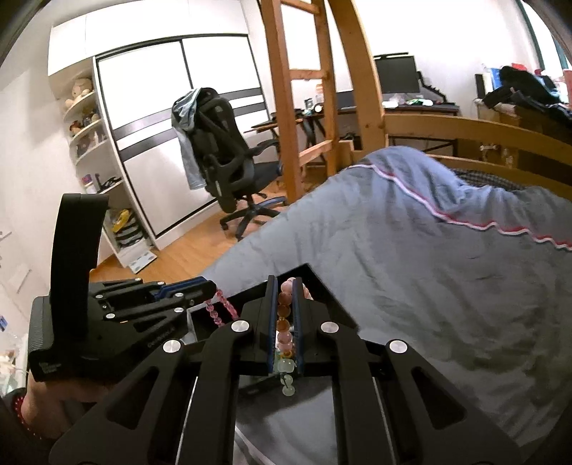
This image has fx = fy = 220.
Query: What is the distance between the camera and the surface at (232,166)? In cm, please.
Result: 130.1 centimetres
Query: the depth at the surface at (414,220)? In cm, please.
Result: 37.7 centimetres
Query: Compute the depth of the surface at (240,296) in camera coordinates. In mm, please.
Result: 270 millimetres
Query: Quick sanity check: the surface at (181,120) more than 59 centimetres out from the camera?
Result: yes
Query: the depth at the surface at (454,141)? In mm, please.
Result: 1200 millimetres
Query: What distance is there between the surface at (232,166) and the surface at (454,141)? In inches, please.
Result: 63.7 inches
